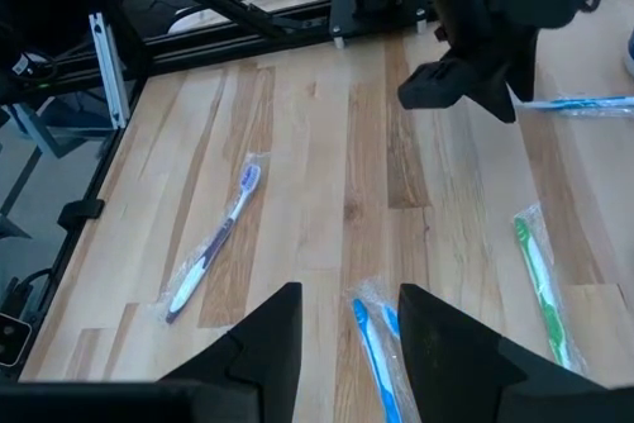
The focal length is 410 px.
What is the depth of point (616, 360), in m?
0.280
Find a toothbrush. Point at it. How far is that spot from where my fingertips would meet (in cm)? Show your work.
Where the fingertips would meet: at (351, 299), depth ≈ 10.9 cm
Toothbrush: at (251, 176), depth ≈ 44.4 cm
Ahead = object depth - fingertip depth = 44.4 - 10.9 = 33.5 cm
Right of the fingertips ≈ -7.6 cm
Down from the fingertips ≈ -7.5 cm
Distance = sqrt(ahead^2 + right^2 + down^2) = sqrt(33.5^2 + (-7.6)^2 + (-7.5)^2) = 35.2 cm
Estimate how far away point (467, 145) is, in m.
0.411
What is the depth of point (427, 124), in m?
0.439
